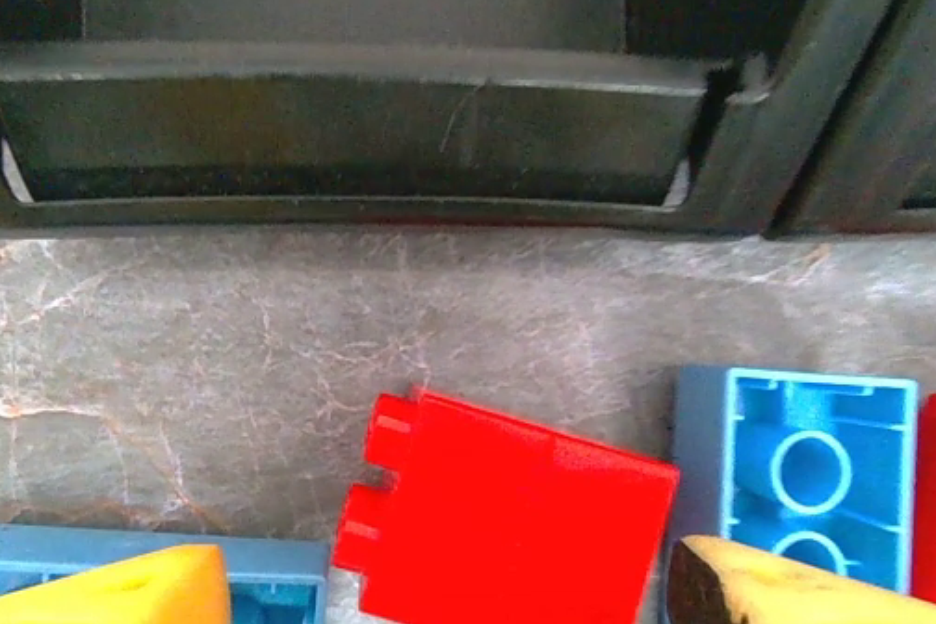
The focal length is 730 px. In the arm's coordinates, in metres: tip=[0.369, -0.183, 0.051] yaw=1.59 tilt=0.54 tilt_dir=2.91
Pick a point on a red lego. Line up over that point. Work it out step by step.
Red lego: pixel (509, 539)
Spot straight below the gripper: (431, 555)
Gap right in the picture: about 0.012 m
Gap up in the picture: about 0.002 m
Picture right, in the arm's axes = (cos(yaw), sin(yaw)) = (cos(1.59), sin(1.59)) = (-0.019, 1.000)
Picture up, in the arm's axes = (-sin(yaw), cos(yaw)) = (-1.000, -0.019)
Move = gap right * picture right + gap up * picture up = 0.012 * (-0.019, 1.000) + 0.002 * (-1.000, -0.019) = (-0.002, 0.012) m
Goal = tip + move = (0.369, -0.183) + (-0.002, 0.012) = (0.367, -0.171) m
Distance to move = sqrt((-0.002)^2 + 0.012^2) = 0.012 m
Already lined up (within 0.02 m)? 0.012 < 0.02, so yes
